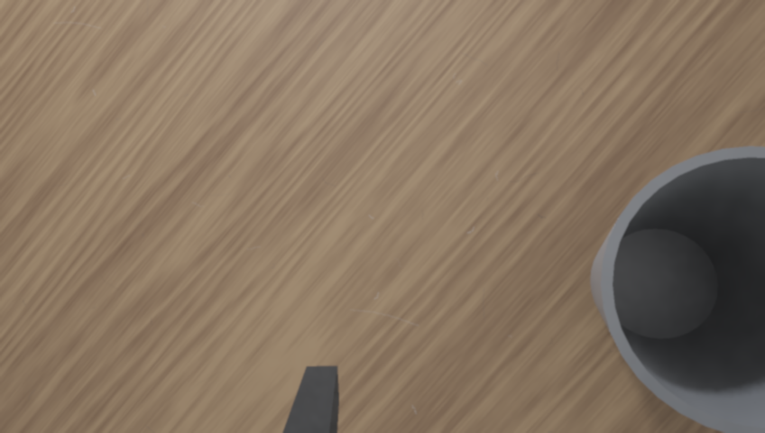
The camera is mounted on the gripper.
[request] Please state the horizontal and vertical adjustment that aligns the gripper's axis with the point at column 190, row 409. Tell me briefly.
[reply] The move is 13.1 cm to the left and 13.6 cm down.
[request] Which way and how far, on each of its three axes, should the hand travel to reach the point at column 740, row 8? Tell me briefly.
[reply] Travel 12.6 cm to the right, 5.5 cm up and 17.2 cm forward.
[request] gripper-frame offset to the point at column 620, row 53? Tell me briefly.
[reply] 7.8 cm to the right, 3.5 cm up and 17.5 cm forward, gripper frame.
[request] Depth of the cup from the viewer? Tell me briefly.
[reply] The depth is 22.4 cm.
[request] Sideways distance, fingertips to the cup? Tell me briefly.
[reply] Maybe 9.8 cm to the right.
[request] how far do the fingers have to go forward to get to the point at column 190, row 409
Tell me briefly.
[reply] The point at column 190, row 409 is 13.4 cm ahead.
